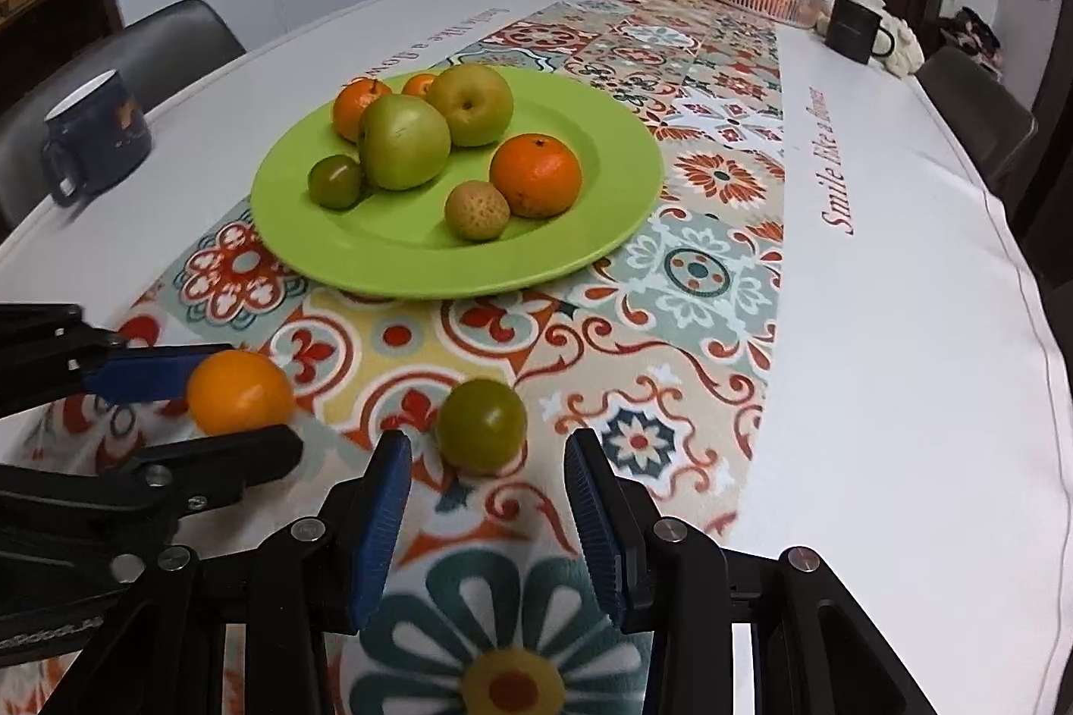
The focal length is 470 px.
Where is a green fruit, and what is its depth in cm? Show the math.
Pixel: (482, 418)
Endpoints: (474, 472), (488, 378)
Apparent size = √((488 − 474)² + (472 − 378)²) = 95 px
Physical size ≈ 2.9 cm
Depth = focal length × physical size ÷ apparent size = 470 × 2.9 ÷ 95 = 14.3 cm
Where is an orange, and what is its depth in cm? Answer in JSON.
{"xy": [533, 168], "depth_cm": 19.5}
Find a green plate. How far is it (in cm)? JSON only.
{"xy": [394, 243], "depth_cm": 20.5}
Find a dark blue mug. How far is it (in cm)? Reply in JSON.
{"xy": [103, 144], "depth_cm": 26.1}
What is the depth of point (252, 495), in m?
0.14
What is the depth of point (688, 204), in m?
0.23
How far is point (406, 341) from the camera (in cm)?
18.1
